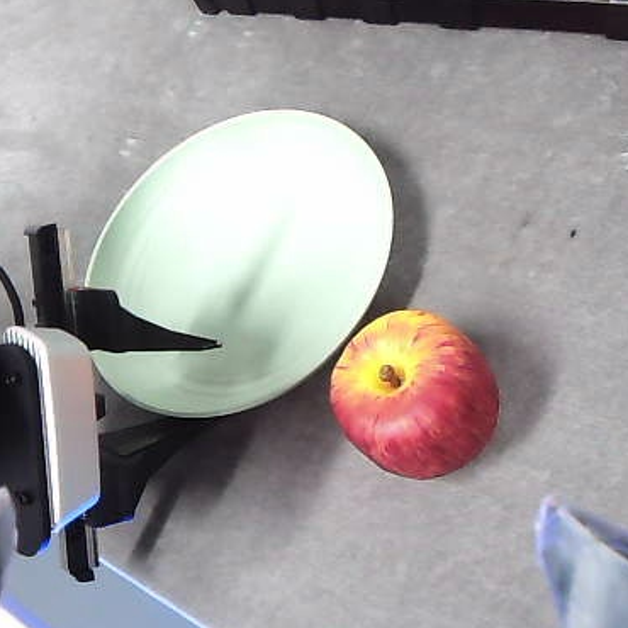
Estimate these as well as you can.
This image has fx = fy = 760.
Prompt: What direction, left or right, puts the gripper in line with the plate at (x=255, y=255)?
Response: left

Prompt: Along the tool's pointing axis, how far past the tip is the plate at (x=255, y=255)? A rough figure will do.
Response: 34 cm

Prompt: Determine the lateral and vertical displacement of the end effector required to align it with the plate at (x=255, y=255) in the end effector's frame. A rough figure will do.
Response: left by 2 cm, then down by 3 cm

